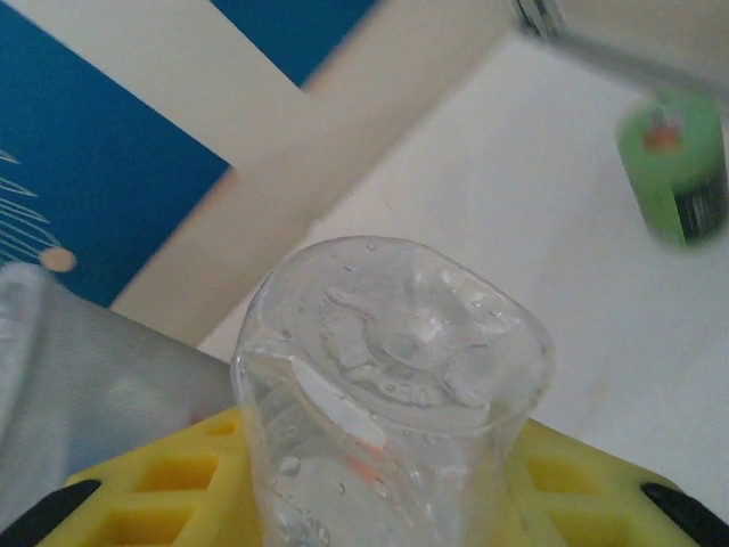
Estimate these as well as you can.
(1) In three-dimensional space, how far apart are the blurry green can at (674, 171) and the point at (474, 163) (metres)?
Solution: 0.251 metres.
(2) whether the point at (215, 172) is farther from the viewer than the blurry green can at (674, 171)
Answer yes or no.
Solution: Yes.
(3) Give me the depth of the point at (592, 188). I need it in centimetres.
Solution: 37.9 centimetres.
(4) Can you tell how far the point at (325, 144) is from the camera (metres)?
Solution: 0.575 metres.
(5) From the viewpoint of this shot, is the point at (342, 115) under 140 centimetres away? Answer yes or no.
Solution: Yes.
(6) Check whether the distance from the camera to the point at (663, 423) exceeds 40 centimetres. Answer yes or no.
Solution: No.
